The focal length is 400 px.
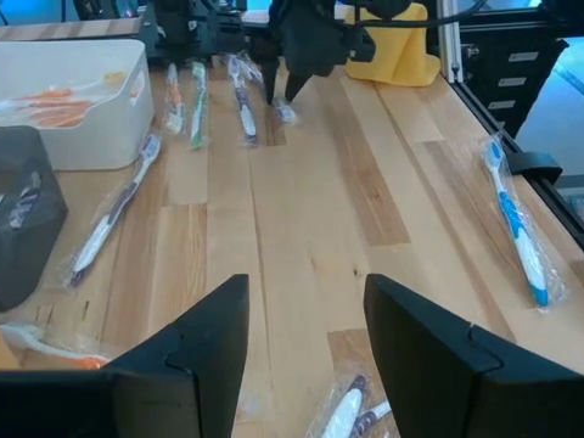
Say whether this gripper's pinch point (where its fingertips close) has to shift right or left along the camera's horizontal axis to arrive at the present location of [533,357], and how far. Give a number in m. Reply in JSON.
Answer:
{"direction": "right", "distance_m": 0.033}

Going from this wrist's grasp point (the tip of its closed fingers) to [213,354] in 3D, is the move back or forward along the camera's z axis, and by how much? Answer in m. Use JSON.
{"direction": "back", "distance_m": 0.046}

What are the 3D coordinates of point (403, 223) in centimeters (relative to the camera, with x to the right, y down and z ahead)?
(10.0, 0.4, 36.0)

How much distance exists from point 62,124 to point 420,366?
0.444m

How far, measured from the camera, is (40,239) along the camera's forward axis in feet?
0.994

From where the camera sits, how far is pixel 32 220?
11.53 inches

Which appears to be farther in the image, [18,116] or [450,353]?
[18,116]

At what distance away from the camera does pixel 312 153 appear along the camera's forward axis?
0.428 m

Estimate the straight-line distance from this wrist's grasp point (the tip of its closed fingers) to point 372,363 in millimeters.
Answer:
187

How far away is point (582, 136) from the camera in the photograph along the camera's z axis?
185.7cm

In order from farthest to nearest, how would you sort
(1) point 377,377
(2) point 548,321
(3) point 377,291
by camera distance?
1. (2) point 548,321
2. (1) point 377,377
3. (3) point 377,291

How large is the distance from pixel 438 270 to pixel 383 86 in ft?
0.966

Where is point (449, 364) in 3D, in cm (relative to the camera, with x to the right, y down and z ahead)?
(2.6, 2.4, 6.6)

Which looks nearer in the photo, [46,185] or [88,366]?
[88,366]

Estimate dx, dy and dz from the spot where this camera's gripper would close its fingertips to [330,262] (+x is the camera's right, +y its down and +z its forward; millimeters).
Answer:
(26, 16, 221)

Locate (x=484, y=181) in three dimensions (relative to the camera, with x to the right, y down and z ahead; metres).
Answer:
(0.192, -0.037, 0.399)

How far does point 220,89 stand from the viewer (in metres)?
0.520

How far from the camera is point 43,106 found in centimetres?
39.8

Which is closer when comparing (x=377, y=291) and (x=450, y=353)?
(x=450, y=353)

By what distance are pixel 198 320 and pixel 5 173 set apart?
0.351m

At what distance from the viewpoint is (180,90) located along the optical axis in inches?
20.24

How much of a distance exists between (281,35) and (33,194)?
27.7 cm

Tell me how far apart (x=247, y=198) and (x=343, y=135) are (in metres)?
0.145

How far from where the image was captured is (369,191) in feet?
1.277

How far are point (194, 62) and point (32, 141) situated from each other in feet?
0.949

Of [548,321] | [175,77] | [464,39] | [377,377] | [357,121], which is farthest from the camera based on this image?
[464,39]

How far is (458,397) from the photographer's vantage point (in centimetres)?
6.4
